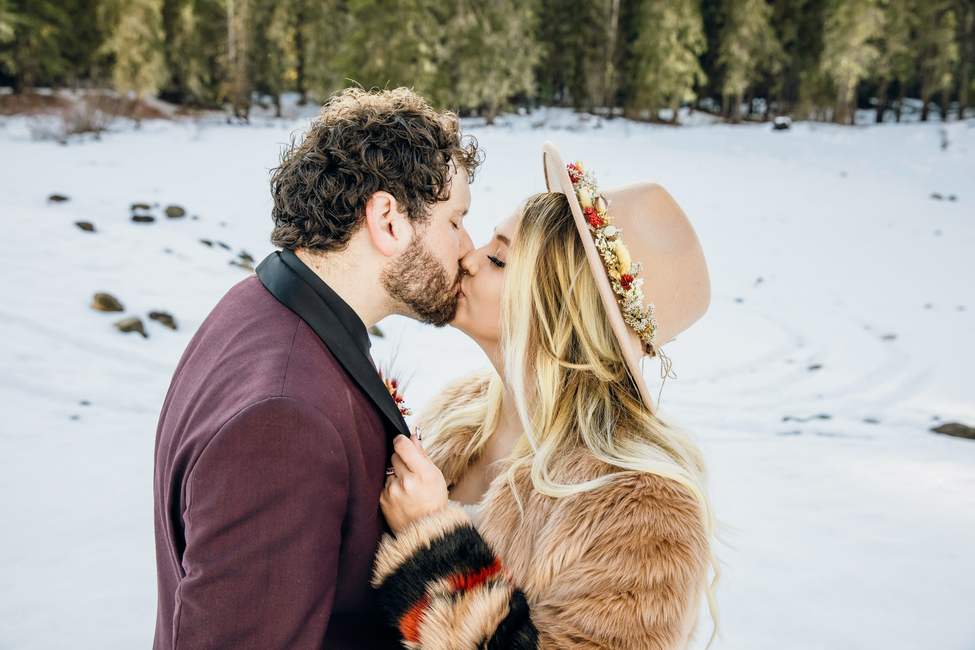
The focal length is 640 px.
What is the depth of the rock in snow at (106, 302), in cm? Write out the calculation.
Edges: (92, 301), (123, 307)
Physical span ≈ 31.3 cm
Apparent span = √((123 − 92)² + (307 − 301)²) = 32 px
Distance from the camera = focal length × physical span ÷ apparent span = 640 × 31.3 ÷ 32 = 626.0 cm
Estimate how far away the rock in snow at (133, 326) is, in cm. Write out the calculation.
Edges: (115, 324), (147, 333)
Physical span ≈ 32.3 cm
Apparent span = √((147 − 115)² + (333 − 324)²) = 33 px
Distance from the camera = focal length × physical span ÷ apparent span = 640 × 32.3 ÷ 33 = 626.4 cm
